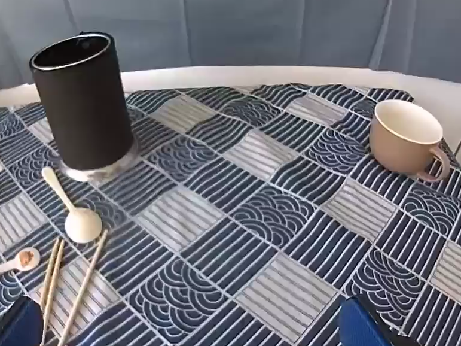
[request] Suppose the right side of the image were blacked out. Would the black cylindrical holder seen at (75,72) be hidden?
[reply] No.
[request] Would the black cylindrical holder seen at (75,72) survive a crop that discards the left half of the image?
[reply] No.
